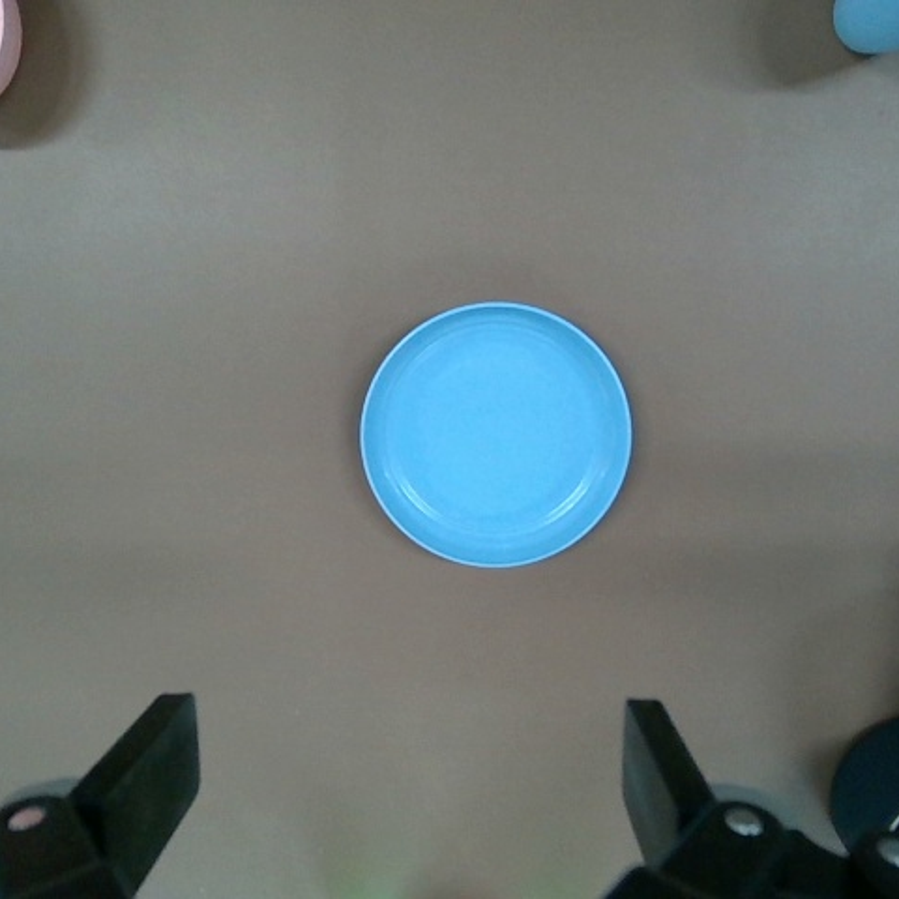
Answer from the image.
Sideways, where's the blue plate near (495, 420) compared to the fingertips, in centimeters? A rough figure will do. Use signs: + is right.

4

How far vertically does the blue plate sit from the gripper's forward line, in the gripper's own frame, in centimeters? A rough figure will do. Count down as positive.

-4

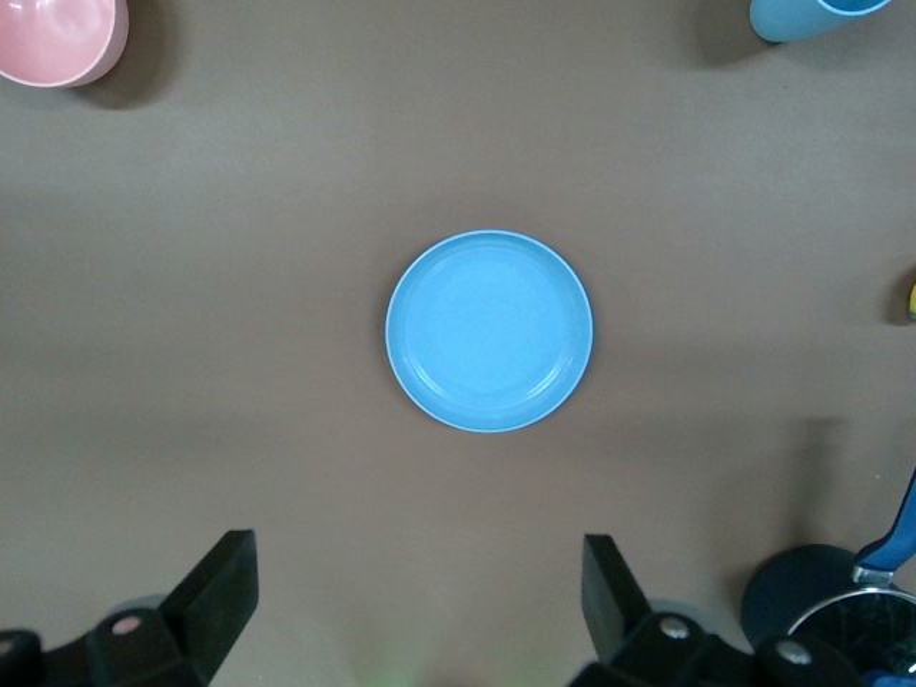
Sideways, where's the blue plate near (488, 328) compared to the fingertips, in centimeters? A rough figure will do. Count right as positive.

4

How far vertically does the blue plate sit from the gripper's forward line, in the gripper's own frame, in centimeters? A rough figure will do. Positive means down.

-3

